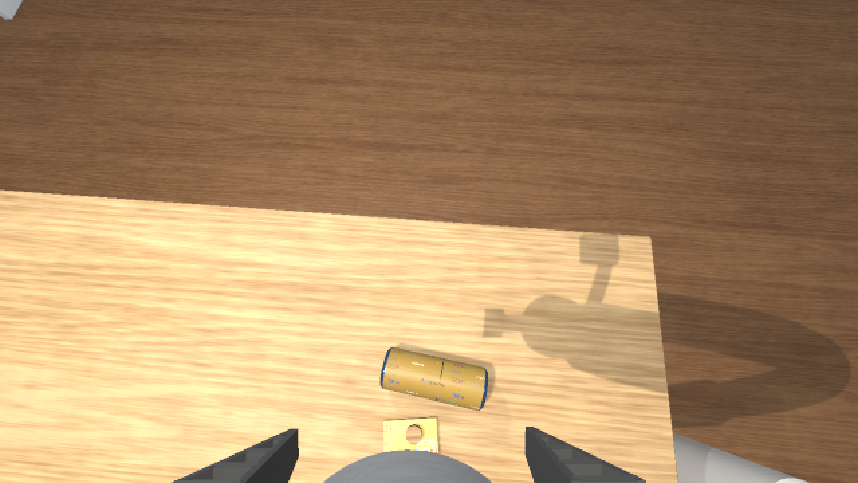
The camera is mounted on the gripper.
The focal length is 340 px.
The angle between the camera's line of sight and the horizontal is 73 deg.
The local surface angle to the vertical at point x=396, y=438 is 90 deg.
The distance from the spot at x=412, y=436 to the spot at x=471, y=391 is 9.9 centimeters.
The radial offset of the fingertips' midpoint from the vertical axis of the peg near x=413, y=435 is 7.4 centimeters.
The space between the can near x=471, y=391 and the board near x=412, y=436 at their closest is 2.6 centimeters.
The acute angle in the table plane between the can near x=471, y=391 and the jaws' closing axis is 12 deg.
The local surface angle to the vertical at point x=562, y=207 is 90 deg.
